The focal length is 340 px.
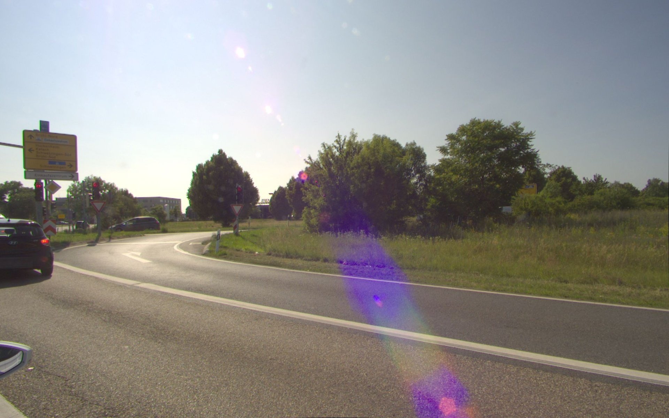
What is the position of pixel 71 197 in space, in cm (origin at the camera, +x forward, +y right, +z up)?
(5861, -4516, 293)

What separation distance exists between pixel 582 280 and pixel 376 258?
5.65 metres

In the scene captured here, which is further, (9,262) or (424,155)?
(424,155)

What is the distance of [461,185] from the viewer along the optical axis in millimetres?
28870

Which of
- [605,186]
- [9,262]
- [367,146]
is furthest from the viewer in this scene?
[605,186]

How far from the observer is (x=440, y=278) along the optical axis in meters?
8.70

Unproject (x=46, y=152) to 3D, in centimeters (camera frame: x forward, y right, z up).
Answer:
(2059, -1735, 366)

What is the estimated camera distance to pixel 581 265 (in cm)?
932

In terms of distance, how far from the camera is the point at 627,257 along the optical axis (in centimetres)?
1014

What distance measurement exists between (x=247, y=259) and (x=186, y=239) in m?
10.2

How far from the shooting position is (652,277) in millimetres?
8339

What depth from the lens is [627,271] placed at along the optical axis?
370 inches

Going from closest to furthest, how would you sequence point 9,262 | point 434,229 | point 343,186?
point 9,262, point 434,229, point 343,186

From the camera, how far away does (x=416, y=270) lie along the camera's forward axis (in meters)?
10.0

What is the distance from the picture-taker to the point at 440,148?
109 feet

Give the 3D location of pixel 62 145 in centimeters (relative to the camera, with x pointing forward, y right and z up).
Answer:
(2108, -1679, 416)

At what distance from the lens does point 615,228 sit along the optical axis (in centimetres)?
2045

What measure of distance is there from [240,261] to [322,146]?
44.6 feet

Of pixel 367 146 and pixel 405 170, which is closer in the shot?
pixel 405 170

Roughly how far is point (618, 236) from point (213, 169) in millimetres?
43422

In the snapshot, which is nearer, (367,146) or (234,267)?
(234,267)

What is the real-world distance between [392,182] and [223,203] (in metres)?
30.0

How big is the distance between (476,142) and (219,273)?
2558cm
